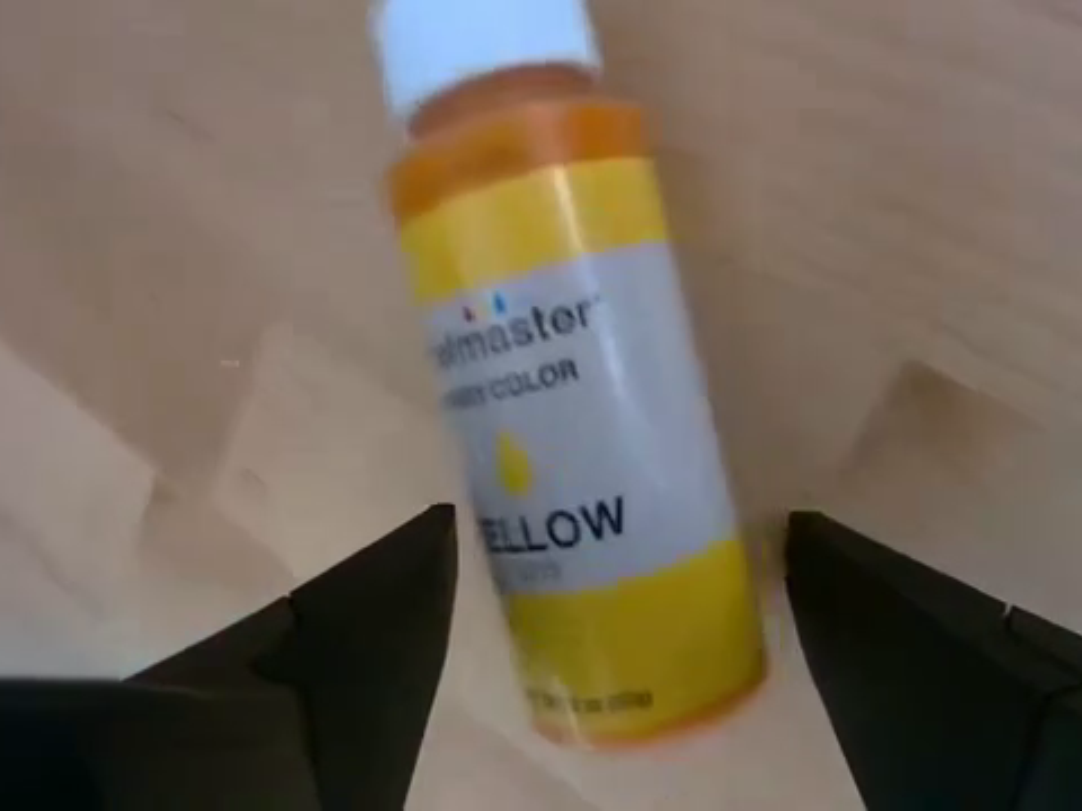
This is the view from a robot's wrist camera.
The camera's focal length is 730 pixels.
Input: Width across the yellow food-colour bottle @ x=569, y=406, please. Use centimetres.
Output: 2.9 centimetres
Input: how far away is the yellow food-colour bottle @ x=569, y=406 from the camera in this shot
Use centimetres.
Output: 7.8 centimetres
